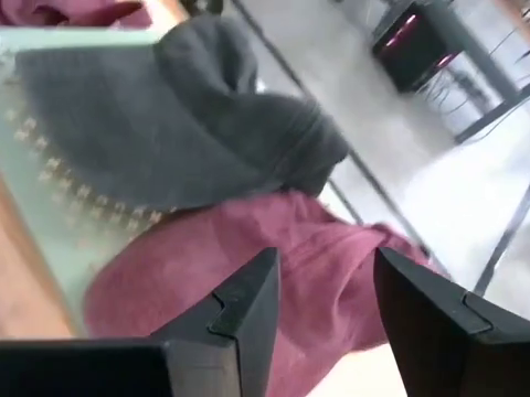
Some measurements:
> Left or right: which direction should I push the maroon hat at (x=184, y=257) to widen its gap from the photo's centre line?
left
> Is the pixel column number of the maroon hat at (x=184, y=257) lower than that of the image's centre column?
yes
> Measuring in pixels up from the bottom edge of the photo, is the maroon hat at (x=184, y=257) at a lesser height than the dark grey hat at (x=165, y=132)?
yes
> Scanning the photo bottom row first and moving up, which gets encountered later, the dark grey hat at (x=165, y=132) or the maroon hat at (x=184, y=257)?
the dark grey hat
